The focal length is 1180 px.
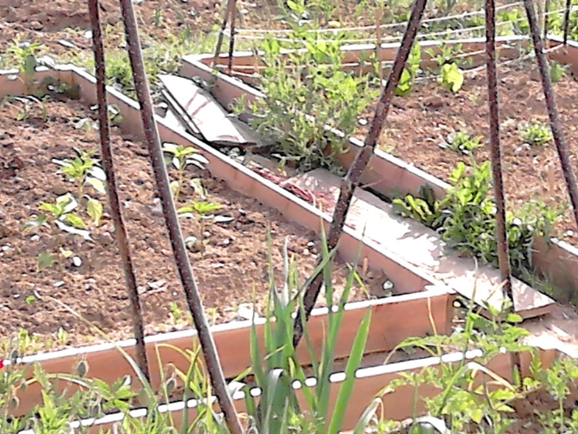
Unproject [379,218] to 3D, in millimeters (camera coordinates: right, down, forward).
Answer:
(270, 3, 3514)

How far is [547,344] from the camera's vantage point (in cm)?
258

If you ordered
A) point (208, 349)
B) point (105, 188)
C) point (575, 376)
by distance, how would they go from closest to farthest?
point (208, 349) → point (575, 376) → point (105, 188)

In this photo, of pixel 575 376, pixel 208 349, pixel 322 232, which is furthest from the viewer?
pixel 322 232

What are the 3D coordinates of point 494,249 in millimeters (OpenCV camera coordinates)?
(564, 89, 3196)

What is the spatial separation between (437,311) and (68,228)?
3.38ft

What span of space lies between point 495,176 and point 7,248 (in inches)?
56.1

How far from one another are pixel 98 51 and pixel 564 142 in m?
0.84

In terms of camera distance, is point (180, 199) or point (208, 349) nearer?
point (208, 349)

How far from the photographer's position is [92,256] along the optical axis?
10.4 feet

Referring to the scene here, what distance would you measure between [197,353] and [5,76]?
2.43 metres

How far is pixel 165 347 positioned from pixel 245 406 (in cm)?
40

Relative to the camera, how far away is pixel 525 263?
10.7ft

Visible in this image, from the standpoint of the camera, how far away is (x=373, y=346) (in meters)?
2.87

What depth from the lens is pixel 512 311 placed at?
8.56 ft

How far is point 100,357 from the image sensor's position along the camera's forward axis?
2598 mm

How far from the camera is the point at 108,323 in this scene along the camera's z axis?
287 centimetres

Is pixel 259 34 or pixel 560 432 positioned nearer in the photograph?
pixel 560 432

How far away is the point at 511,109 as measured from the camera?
4.29 metres

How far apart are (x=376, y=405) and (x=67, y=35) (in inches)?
145

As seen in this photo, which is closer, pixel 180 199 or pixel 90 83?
pixel 180 199

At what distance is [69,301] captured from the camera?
2.95 meters

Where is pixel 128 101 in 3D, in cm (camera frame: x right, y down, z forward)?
(-55, -40, 412)
